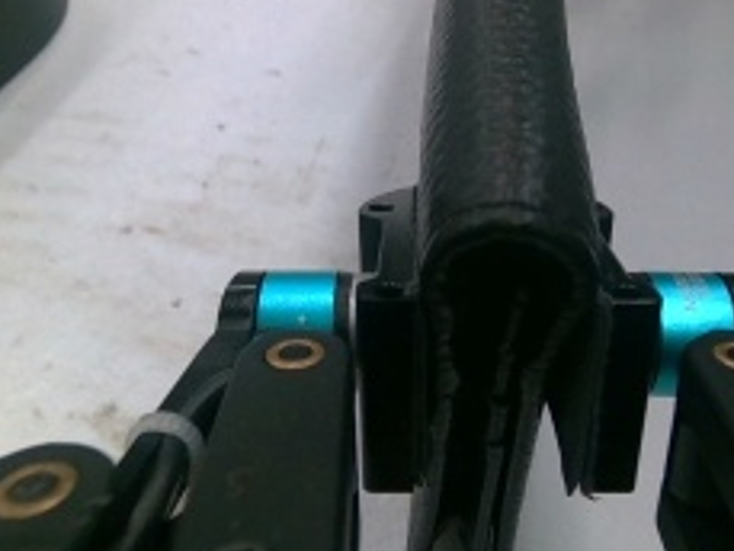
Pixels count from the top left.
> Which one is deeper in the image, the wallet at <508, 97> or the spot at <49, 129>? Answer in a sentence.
Comparing the wallet at <508, 97> and the spot at <49, 129>, the more distant object is the spot at <49, 129>.
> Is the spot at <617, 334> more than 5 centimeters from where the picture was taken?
Yes
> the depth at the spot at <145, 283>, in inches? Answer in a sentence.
The spot at <145, 283> appears at a camera distance of 7.2 inches.
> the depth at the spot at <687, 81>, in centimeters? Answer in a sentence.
Looking through the camera, the spot at <687, 81> is about 23.3 centimeters away.
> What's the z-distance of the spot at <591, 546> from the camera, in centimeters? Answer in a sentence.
Looking through the camera, the spot at <591, 546> is about 13.6 centimeters away.
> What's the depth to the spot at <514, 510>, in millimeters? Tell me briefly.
The spot at <514, 510> is at a depth of 97 millimeters.
